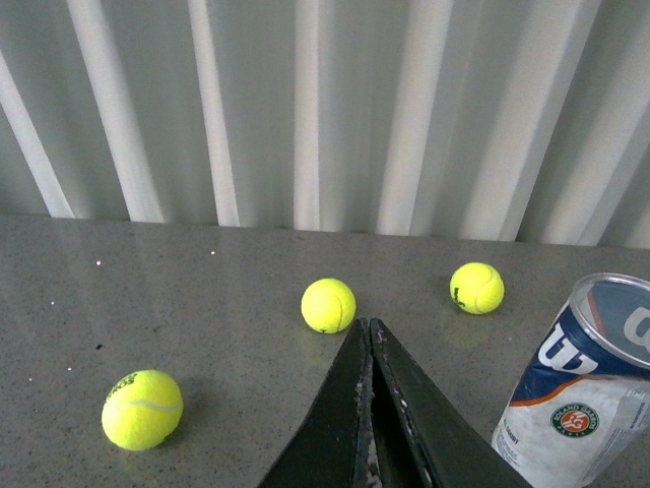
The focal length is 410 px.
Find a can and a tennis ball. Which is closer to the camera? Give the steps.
Can: at (579, 406), depth ≈ 27.1 cm
Tennis ball: at (143, 406), depth ≈ 34.8 cm
Compare the depths: 27.1 < 34.8
Closer to the camera: can
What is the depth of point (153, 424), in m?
0.350
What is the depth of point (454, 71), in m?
0.563
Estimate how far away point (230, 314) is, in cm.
52.9
